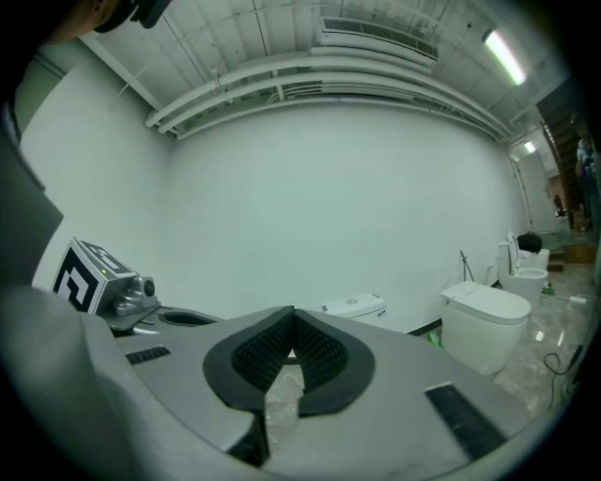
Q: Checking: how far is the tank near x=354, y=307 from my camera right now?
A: Approx. 66.1 cm.
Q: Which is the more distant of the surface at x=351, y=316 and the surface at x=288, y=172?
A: The surface at x=288, y=172.
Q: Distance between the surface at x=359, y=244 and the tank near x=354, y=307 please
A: Approx. 54.2 cm.
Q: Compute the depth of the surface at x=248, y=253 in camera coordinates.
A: Approx. 110.4 cm.
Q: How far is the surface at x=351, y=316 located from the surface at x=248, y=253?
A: Approx. 86.0 cm.
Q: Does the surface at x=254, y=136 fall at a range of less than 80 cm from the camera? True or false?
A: False.
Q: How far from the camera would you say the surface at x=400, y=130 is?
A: Approx. 112.6 cm.
